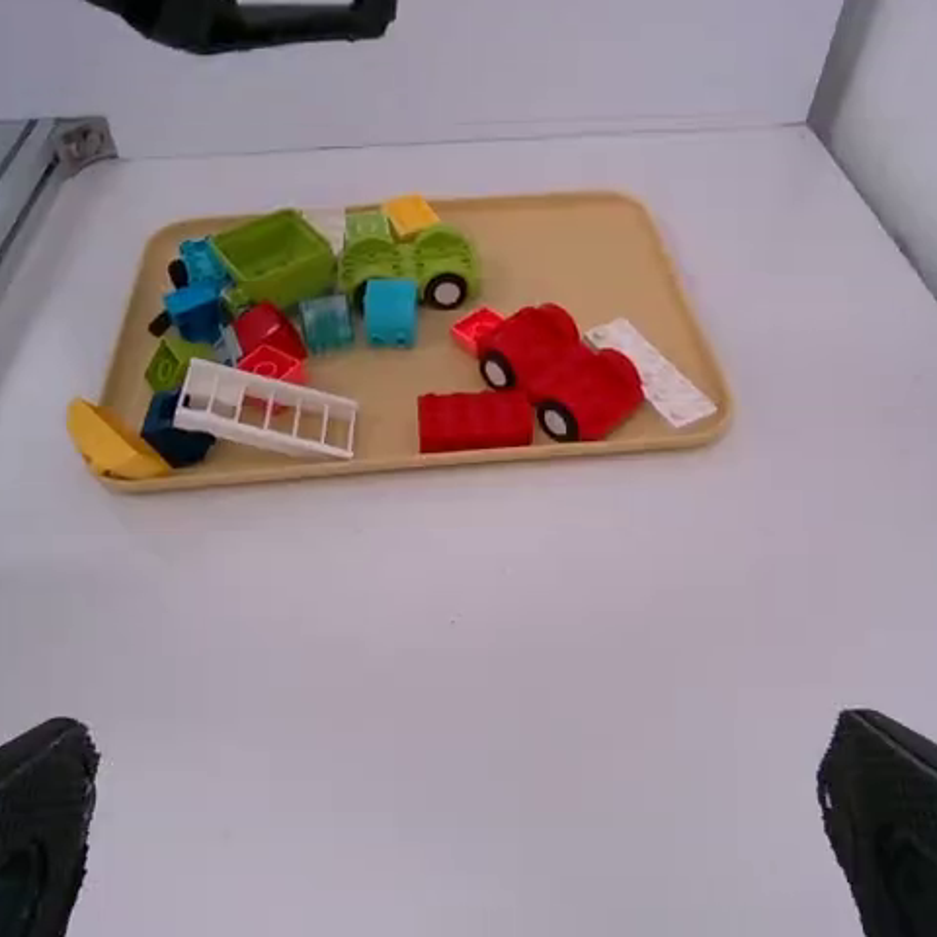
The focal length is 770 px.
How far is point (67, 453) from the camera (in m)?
0.451
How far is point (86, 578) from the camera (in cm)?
39.6
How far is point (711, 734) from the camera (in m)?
0.337
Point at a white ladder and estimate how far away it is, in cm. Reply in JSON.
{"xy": [264, 408], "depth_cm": 44.1}
